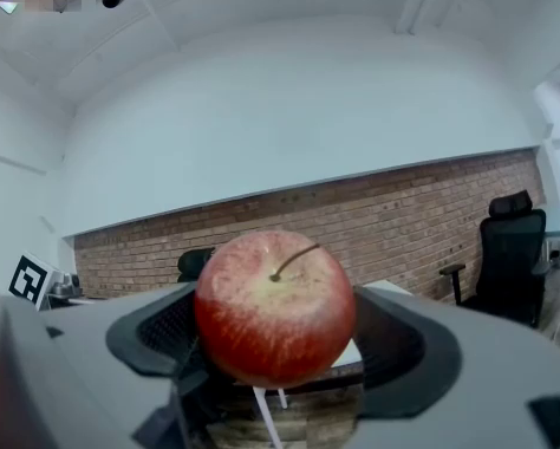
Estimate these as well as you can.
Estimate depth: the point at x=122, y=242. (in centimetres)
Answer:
121.2 centimetres
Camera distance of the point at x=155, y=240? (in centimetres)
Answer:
117.5 centimetres
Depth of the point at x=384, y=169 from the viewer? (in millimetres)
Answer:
925 millimetres
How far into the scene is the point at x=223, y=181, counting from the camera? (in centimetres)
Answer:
99.0 centimetres
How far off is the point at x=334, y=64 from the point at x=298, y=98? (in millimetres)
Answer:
452 millimetres
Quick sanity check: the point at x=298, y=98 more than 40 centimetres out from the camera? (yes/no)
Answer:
yes
